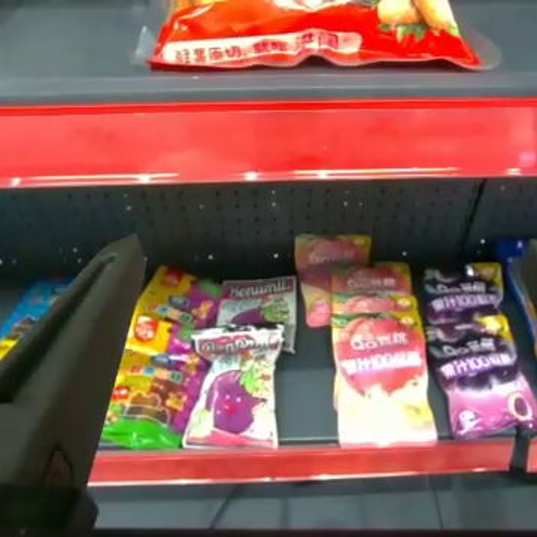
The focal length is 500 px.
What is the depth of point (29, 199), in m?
0.641
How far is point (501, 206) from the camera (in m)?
0.682
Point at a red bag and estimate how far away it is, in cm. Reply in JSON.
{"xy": [231, 35], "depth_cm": 26.2}
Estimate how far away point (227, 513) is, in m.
0.844
